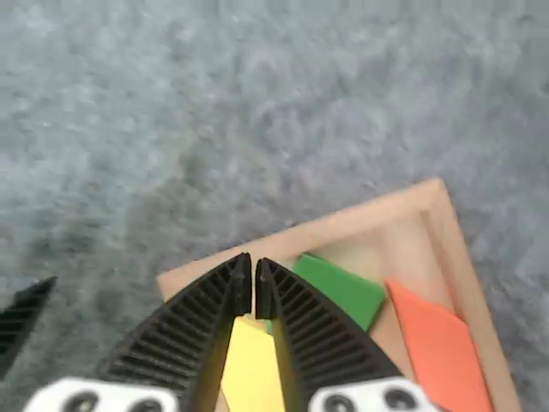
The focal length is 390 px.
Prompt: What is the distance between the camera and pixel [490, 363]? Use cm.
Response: 15.6 centimeters

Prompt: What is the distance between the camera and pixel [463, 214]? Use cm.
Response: 16.2 centimeters

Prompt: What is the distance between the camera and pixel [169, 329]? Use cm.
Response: 8.6 centimeters

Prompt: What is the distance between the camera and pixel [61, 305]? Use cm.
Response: 16.5 centimeters

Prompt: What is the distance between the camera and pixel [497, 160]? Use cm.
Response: 16.1 centimeters

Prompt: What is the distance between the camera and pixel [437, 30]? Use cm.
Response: 15.8 centimeters

